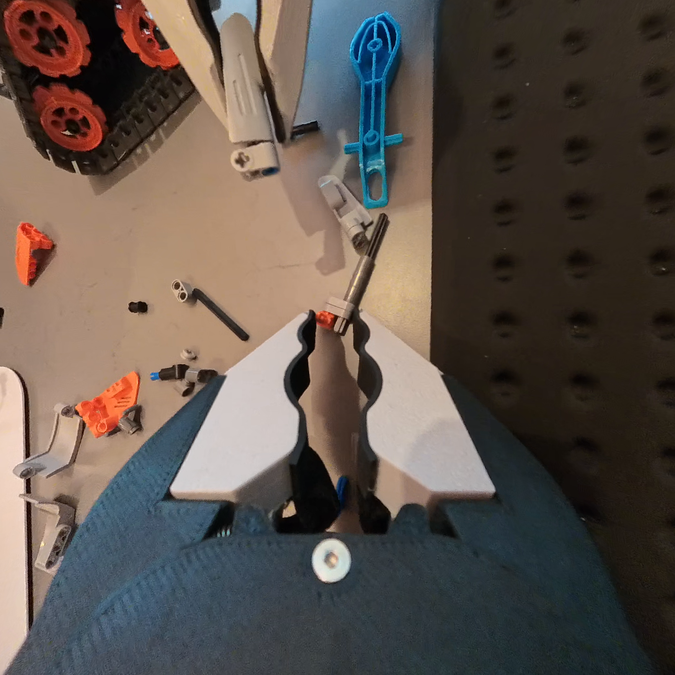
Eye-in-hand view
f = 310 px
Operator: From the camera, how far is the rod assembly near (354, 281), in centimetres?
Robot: 15.2 centimetres
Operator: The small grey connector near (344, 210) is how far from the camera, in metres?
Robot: 0.164 metres
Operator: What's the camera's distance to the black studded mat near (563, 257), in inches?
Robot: 4.5 inches
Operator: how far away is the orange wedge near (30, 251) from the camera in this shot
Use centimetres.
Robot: 21.8 centimetres
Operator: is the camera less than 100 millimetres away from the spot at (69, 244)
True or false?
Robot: False
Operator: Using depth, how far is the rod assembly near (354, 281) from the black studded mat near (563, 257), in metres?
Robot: 0.083 metres
